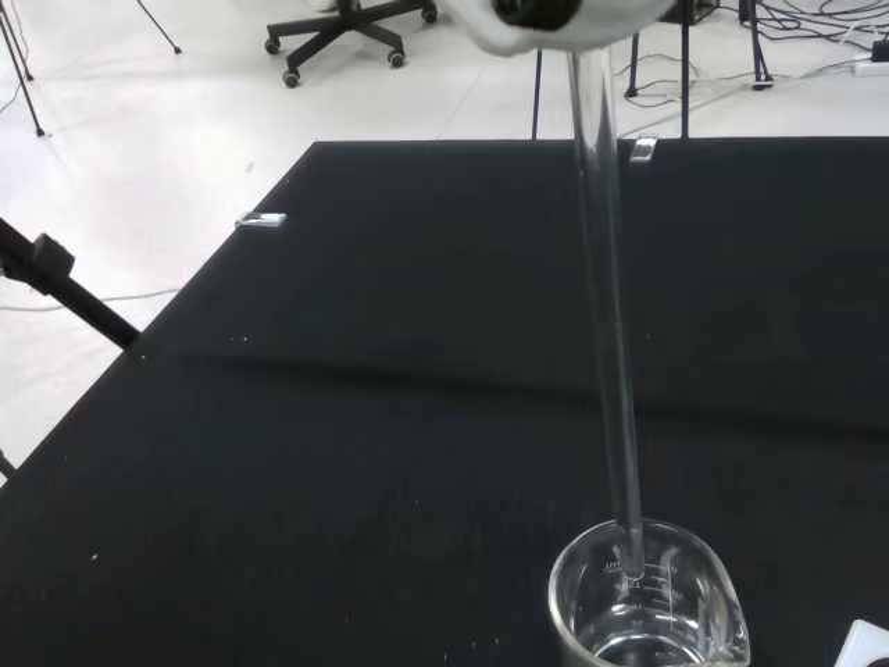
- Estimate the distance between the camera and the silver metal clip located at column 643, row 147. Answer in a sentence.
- The range from the camera to the silver metal clip located at column 643, row 147 is 76.3 cm.
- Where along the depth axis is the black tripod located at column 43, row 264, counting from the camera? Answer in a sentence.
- The camera's distance to the black tripod located at column 43, row 264 comes out to 63.6 cm.
